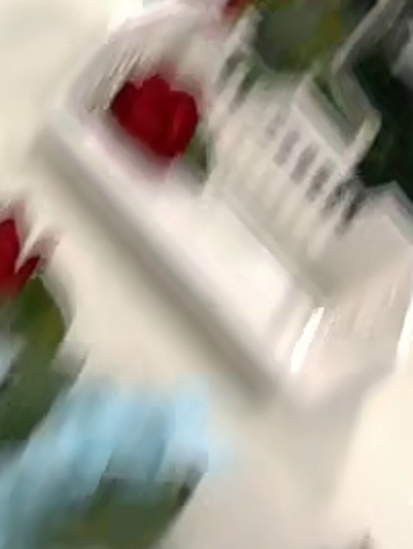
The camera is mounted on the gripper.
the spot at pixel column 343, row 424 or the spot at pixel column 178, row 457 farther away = The spot at pixel column 343, row 424
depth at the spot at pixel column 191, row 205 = 781 mm
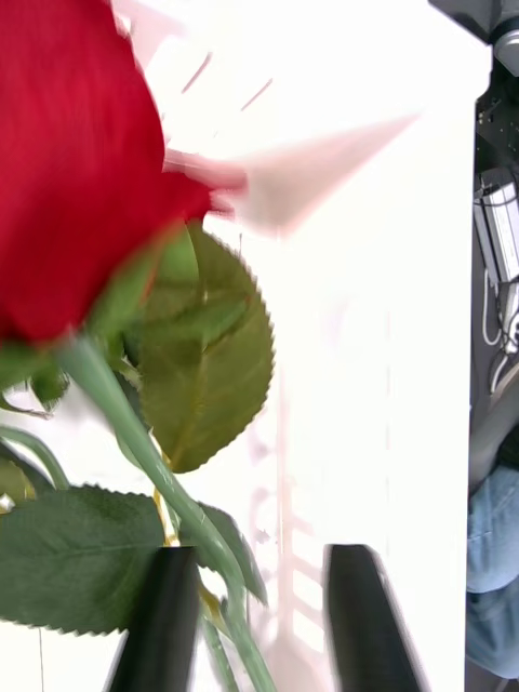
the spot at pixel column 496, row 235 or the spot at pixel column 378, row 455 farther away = The spot at pixel column 496, row 235
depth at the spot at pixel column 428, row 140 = 174 mm
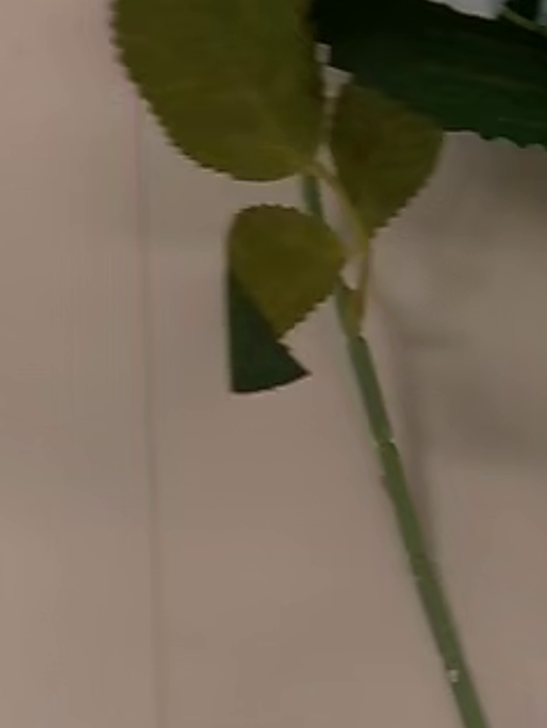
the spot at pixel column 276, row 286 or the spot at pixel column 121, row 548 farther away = The spot at pixel column 121, row 548
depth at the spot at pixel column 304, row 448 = 257 mm
